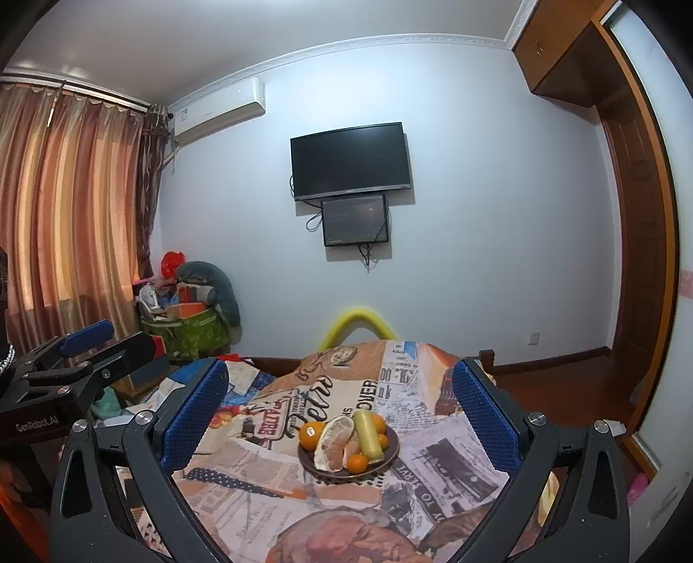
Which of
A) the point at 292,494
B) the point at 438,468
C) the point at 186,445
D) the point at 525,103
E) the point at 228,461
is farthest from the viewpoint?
the point at 525,103

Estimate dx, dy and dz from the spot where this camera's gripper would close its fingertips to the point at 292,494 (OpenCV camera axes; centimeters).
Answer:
(-7.8, 30.7, 21.4)

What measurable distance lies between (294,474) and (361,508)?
0.474 feet

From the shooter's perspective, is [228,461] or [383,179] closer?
[228,461]

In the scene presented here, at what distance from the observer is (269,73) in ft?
5.137

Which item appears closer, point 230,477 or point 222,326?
point 230,477

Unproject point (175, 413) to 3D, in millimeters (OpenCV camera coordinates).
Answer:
(-57, 44, 74)

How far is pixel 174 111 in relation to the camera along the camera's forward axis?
1759 mm

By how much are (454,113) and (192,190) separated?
2.051m

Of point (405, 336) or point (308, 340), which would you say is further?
point (308, 340)

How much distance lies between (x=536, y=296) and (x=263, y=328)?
196.0 centimetres

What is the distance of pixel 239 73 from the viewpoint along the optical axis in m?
1.578

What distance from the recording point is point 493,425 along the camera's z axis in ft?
0.258

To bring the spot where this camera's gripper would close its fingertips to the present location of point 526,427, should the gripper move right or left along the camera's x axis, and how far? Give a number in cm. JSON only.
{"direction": "right", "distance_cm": 6.3}

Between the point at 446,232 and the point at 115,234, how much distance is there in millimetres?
2317

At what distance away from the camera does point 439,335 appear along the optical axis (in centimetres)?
164.9

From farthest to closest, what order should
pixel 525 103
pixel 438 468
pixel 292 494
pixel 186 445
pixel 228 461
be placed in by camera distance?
pixel 525 103
pixel 228 461
pixel 438 468
pixel 292 494
pixel 186 445

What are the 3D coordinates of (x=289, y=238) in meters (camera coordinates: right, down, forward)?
(-0.326, -0.327, 1.752)

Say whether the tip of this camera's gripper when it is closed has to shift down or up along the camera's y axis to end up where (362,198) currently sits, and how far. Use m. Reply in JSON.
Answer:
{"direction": "up", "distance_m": 0.569}

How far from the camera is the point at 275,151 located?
1.674 meters

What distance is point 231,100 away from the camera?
1525 millimetres

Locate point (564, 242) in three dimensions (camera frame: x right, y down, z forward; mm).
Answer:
(1567, -313, 1346)

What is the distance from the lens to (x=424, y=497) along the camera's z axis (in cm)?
30.6

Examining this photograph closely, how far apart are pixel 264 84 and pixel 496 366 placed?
8.961 ft

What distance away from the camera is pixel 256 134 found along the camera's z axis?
1.680m

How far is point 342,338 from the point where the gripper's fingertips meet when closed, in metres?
1.672

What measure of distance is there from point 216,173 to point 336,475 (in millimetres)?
2087
